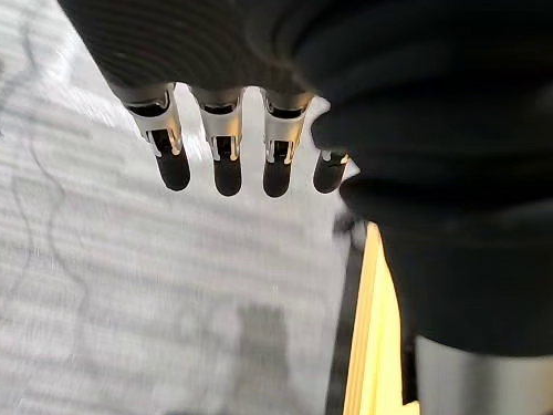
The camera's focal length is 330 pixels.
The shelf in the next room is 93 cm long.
[request] When you look at this photo, can you tell me which of the two, the floor at (31, 298) or the point at (163, 91), is positioned farther away from the camera that took it?
[reply] The floor at (31, 298).
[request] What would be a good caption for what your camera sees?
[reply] A robot hand with black fingertips reaches over a streaked grey surface, beside something bright yellow.
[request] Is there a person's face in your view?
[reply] No, there's no face in view.
[request] Say how far the floor at (31, 298) is from the point at (163, 91).
[reply] About 21.7 inches.
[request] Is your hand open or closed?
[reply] It looks open, with the fingers extended rather than curled into a fist.
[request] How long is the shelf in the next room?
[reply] 93 cm
[request] Compute the depth of the point at (117, 205) in camera coordinates.
[reply] About 23.4 inches.
[request] is the point at (170, 246) further away than 10 inches from cam
Return a boolean.
[reply] True
